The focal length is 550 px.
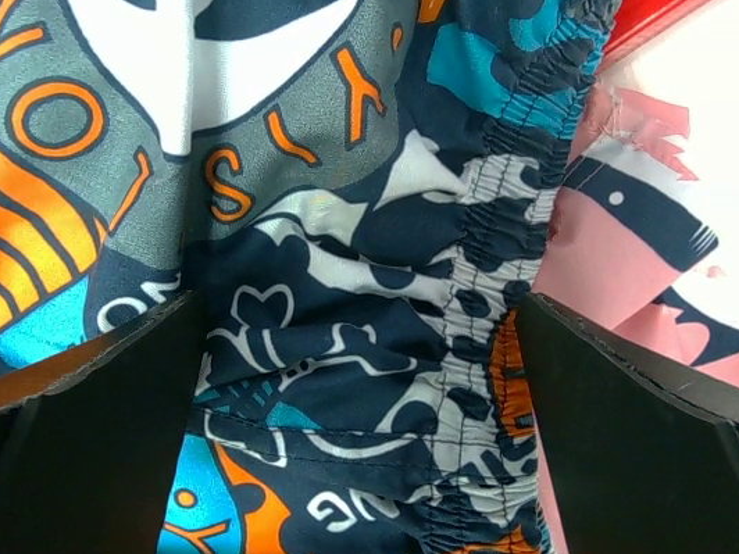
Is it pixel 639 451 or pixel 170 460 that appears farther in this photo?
pixel 170 460

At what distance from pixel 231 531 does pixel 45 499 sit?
7.5cm

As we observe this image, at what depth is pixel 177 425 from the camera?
0.127 m

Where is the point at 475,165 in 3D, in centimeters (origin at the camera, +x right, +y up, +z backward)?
(2.7, 2.8, -13.3)

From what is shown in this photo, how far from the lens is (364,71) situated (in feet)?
0.408

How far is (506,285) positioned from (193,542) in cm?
10.9

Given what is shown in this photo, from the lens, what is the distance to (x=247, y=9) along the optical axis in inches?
4.74

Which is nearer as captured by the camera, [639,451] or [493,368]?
[639,451]

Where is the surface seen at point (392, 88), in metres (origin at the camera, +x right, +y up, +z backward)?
(0.006, 0.046, -0.129)

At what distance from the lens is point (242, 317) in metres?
0.140

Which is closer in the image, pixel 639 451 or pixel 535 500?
pixel 639 451

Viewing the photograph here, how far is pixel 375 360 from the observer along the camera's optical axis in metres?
0.136

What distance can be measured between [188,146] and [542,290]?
9.8 cm

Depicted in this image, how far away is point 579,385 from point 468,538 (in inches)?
2.22

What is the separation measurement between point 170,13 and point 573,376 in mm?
120

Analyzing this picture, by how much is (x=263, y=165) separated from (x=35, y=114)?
5.6 centimetres

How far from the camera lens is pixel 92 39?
123mm

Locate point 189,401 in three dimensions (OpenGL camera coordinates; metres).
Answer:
(-0.045, -0.031, -0.133)

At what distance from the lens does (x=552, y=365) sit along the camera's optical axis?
0.126 metres

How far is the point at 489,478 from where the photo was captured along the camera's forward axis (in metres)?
0.139

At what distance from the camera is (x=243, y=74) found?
125mm
